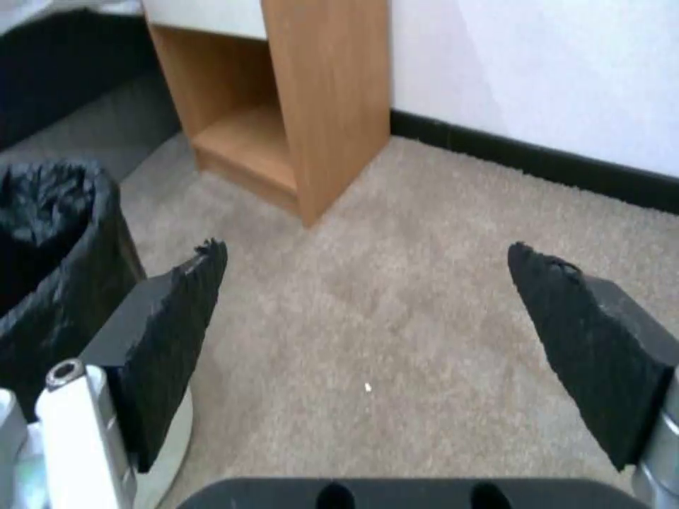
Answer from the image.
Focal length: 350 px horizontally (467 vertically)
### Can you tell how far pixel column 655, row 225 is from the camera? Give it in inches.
22.4

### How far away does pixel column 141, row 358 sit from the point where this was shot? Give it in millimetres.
77

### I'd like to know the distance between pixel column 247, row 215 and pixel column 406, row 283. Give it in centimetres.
37.3

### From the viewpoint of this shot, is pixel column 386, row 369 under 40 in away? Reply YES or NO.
YES

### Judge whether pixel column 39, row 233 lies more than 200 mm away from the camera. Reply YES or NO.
YES

